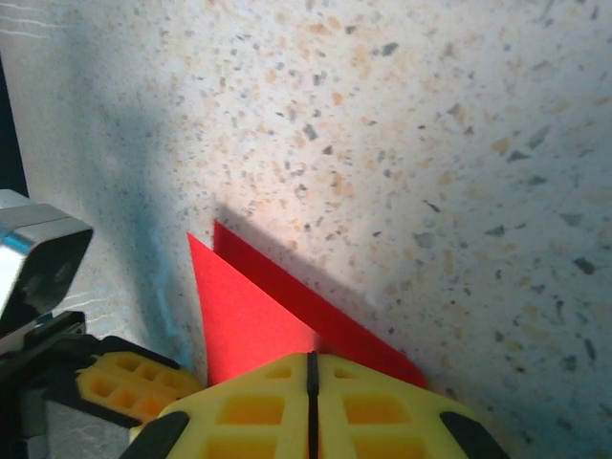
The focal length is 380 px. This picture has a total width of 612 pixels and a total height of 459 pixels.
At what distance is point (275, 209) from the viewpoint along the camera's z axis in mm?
112

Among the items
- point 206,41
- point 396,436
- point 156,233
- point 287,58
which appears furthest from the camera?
point 156,233

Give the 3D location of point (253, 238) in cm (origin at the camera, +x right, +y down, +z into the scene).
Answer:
(-1.8, 0.2, 12.4)

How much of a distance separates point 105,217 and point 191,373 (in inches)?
5.30

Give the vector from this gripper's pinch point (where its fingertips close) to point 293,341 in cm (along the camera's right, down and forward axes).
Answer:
(-0.6, -0.2, 1.8)

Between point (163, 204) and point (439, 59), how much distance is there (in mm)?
142

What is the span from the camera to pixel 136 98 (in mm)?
178

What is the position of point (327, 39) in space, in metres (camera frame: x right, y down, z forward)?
(0.005, -0.045, 0.086)

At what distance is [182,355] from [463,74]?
0.182 metres

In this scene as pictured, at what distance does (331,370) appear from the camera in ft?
0.258

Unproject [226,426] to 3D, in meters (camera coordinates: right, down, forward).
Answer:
(-0.013, 0.030, 0.058)

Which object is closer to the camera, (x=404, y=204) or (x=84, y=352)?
(x=404, y=204)

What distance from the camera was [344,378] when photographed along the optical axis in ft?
0.245

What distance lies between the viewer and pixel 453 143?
0.069 metres

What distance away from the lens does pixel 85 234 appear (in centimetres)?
16.1

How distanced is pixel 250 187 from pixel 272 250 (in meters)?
0.021

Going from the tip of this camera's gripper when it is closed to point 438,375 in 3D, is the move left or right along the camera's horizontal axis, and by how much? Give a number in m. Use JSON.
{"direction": "right", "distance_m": 0.027}

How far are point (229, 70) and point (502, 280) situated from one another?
0.322 feet

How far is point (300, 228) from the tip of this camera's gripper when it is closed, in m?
0.038

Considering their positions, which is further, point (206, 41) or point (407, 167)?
point (206, 41)

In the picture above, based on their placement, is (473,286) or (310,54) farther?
(310,54)

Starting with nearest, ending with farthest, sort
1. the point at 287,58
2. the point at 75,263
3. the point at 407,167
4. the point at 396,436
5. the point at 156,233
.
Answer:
the point at 396,436
the point at 407,167
the point at 287,58
the point at 75,263
the point at 156,233

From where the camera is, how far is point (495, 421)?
7.2 cm

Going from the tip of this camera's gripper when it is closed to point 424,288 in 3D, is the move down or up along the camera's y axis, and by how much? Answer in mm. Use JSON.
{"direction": "up", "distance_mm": 23}

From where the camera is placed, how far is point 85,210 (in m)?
0.298

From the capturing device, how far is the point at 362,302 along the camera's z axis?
0.093 metres

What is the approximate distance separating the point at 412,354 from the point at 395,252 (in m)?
0.023
